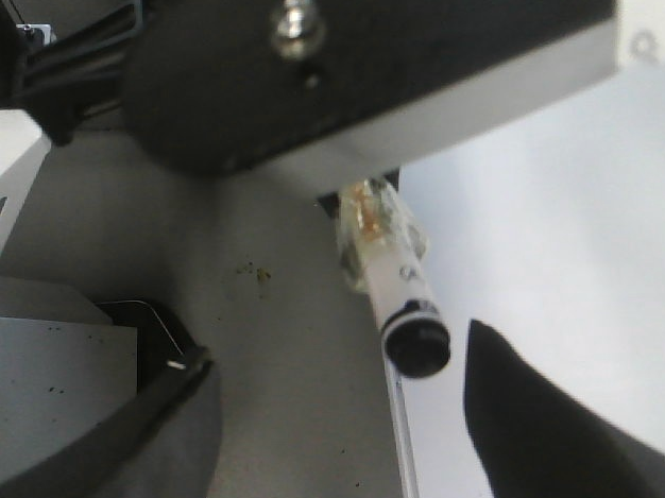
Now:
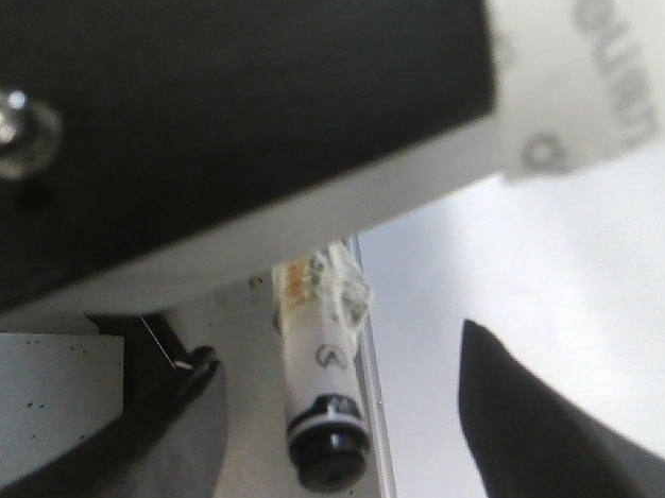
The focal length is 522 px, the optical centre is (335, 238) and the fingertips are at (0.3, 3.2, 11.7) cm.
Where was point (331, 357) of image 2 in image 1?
[412, 274]
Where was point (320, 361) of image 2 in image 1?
[404, 277]
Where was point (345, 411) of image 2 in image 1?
[430, 311]
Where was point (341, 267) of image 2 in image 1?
[404, 213]
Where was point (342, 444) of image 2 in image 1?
[429, 335]
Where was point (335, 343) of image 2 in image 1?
[412, 265]
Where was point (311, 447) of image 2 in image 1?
[405, 337]
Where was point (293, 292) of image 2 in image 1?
[369, 229]
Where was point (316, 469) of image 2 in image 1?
[409, 354]
